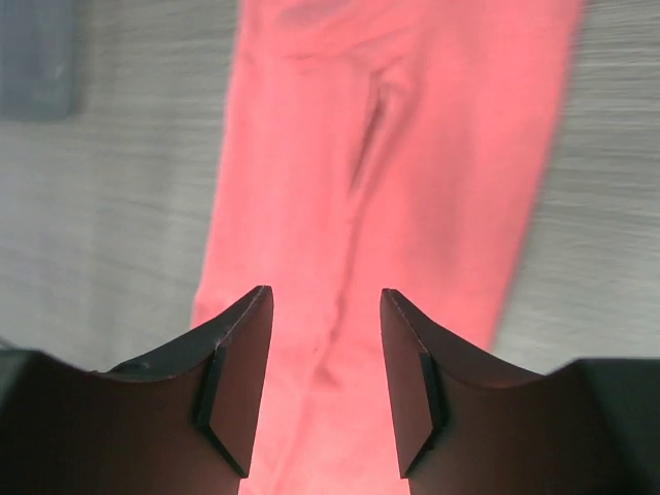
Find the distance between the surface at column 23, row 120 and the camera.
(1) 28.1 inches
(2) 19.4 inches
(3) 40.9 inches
(2)
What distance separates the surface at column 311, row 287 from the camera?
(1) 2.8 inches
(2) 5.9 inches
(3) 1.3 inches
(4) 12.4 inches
(4)
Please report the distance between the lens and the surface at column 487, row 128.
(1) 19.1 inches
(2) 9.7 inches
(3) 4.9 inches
(2)
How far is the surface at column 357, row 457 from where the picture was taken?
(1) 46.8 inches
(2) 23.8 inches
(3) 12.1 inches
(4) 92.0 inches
(3)
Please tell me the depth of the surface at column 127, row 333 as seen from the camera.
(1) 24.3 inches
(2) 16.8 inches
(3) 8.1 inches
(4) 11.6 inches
(2)
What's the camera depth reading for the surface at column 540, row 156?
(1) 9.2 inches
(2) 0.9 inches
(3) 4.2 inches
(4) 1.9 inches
(1)
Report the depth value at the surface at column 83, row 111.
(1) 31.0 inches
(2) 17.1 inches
(2)
